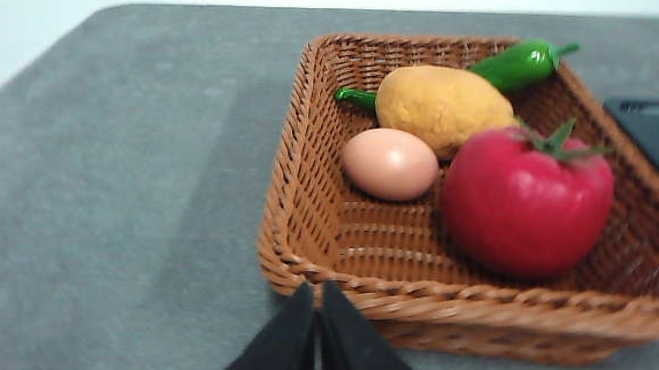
### Teleop here, how wide is the egg at (x=390, y=164) so I can set the jaws, in cm? Write numbers in words.
Six centimetres.

### closer one? the tomato at (x=528, y=199) / the egg at (x=390, y=164)
The tomato.

### i need the depth for the lemon at (x=441, y=105)
Give it in cm. Write numbers in words.
Thirty-four centimetres.

### Distance from the tomato at (x=528, y=199) to the lemon at (x=441, y=105), in cm? Write numbers in words.
Twelve centimetres.

